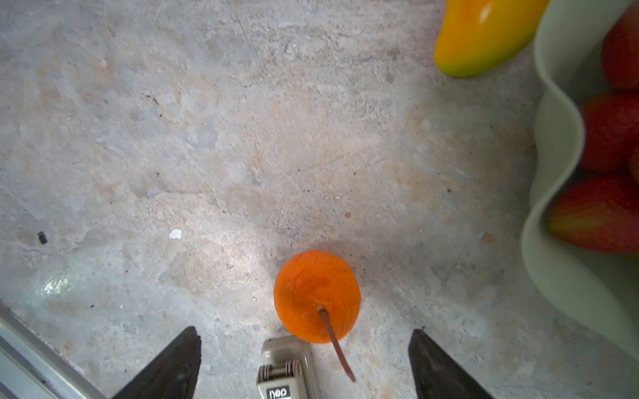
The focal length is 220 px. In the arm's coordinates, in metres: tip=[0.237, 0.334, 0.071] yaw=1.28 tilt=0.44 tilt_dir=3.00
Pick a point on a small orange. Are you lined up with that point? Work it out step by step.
Small orange: pixel (316, 293)
Going straight down, the gripper lands at: (317, 308)
Error right in the image: about 0.000 m
Error up in the image: about 0.007 m
Image right, in the arm's axes = (cos(yaw), sin(yaw)) = (cos(1.28), sin(1.28)) = (0.287, 0.958)
Image up, in the arm's axes = (-sin(yaw), cos(yaw)) = (-0.958, 0.287)
Move = error right * image right + error up * image up = 0.000 * (0.287, 0.958) + 0.007 * (-0.958, 0.287) = (-0.007, 0.002) m
Target = tip + move = (0.237, 0.334) + (-0.007, 0.002) = (0.230, 0.336) m
Length of the move = sqrt((-0.007)^2 + 0.002^2) = 0.007 m
Lined up (within 0.02 m)? 0.007 < 0.02, so yes
